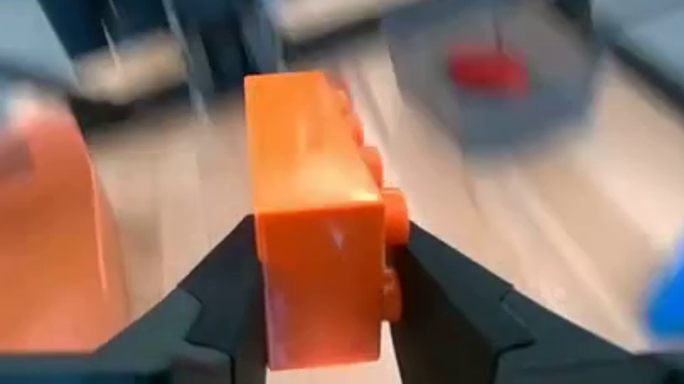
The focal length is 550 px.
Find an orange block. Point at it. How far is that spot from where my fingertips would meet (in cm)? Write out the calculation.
Where the fingertips would meet: pixel (319, 248), depth: about 10.9 cm
Orange block: pixel (331, 219), depth: about 8.4 cm
Ahead = object depth - fingertip depth = 8.4 - 10.9 = -2.5 cm
Right of the fingertips: about -0.1 cm
Down from the fingertips: about -0.9 cm
Straight-line distance = sqrt(ahead^2 + right^2 + down^2) = sqrt((-2.5)^2 + (-0.1)^2 + (-0.9)^2) = 2.7 cm
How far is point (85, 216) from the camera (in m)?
0.570
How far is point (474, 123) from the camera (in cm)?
44.8
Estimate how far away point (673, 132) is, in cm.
45.5
